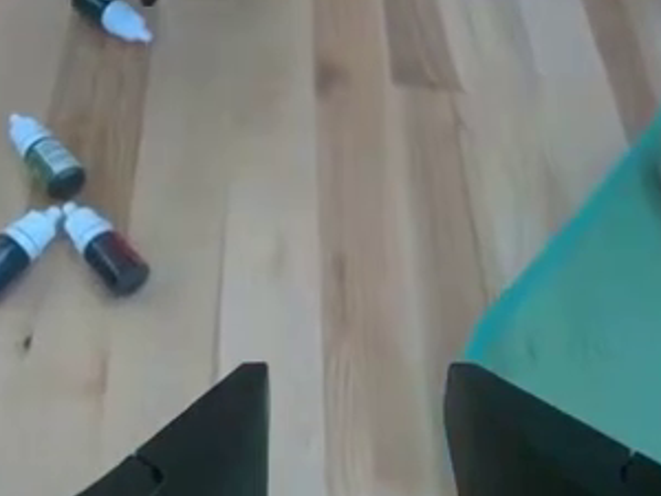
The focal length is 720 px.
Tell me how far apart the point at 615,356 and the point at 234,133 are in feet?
0.687

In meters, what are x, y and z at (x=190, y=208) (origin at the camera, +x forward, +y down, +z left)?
(0.331, -0.018, 0.066)

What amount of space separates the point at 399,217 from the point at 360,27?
0.437 feet

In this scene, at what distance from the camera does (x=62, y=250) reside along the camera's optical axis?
0.307 meters

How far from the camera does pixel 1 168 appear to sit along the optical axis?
0.324 m

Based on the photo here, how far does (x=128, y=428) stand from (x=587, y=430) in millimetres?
223

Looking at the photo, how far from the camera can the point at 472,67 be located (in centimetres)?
41.9

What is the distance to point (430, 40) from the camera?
16.71 inches

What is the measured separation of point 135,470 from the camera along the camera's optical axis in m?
0.069

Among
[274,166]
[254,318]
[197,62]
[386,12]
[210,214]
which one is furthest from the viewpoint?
[386,12]

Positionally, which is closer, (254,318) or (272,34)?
(254,318)

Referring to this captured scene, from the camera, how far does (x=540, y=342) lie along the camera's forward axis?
32.6cm

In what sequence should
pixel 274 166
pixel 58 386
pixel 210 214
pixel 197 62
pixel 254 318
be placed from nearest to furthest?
pixel 58 386 < pixel 254 318 < pixel 210 214 < pixel 274 166 < pixel 197 62

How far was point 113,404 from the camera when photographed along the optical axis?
0.903ft

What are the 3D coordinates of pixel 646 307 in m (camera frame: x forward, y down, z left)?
(0.347, 0.028, -0.149)

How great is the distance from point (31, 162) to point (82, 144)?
32 mm

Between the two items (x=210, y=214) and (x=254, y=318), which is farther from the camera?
(x=210, y=214)

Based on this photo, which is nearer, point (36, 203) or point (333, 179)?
point (36, 203)

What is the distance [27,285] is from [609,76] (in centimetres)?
34.5

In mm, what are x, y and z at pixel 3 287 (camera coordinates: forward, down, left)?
(284, 16, 134)

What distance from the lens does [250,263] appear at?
0.322 meters

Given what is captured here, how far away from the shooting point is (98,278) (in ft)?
0.995

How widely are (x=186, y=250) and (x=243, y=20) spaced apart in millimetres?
157
